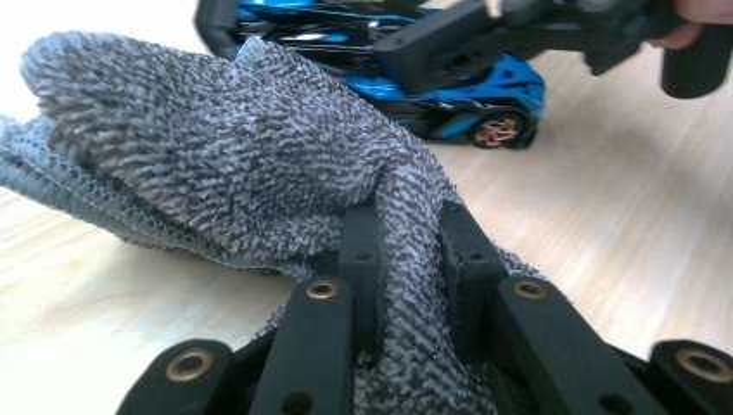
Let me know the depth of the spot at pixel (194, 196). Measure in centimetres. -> Roughly 7.5 cm from the viewpoint.
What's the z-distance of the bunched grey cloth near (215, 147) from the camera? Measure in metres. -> That's 0.075 m.
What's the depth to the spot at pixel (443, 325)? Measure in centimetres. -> I'd estimate 7.8 cm.
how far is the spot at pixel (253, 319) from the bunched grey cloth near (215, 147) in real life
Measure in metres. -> That's roughly 0.061 m.
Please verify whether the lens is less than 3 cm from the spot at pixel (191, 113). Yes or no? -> No.
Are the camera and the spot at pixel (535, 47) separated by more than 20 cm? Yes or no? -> No.
